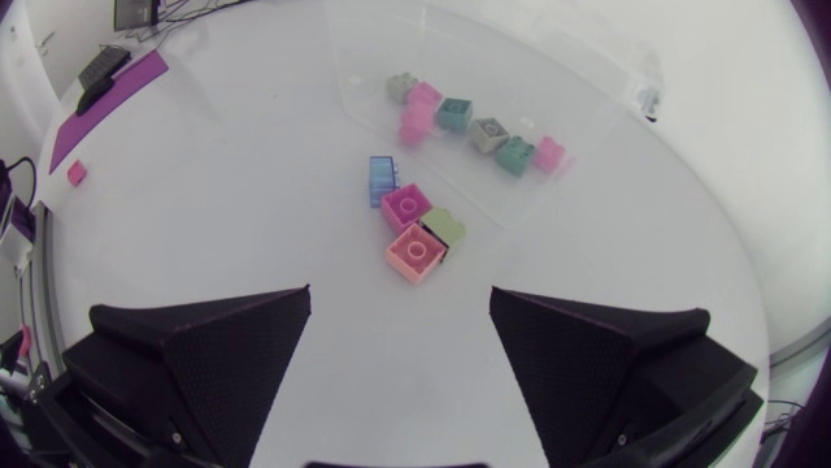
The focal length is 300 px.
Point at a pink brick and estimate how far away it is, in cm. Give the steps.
Location: (417, 251)
Opposite edges: (399, 271), (430, 236)
Span in the image = sqrt((430 - 399)^2 + (271 - 236)^2) = 47 px
Physical span ≈ 3.4 cm
Depth = focal length * physical span / span in the image = 300 * 3.4 / 47 = 21.7 cm
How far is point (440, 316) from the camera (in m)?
0.208
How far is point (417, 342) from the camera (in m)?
0.196
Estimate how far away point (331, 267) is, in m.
0.221
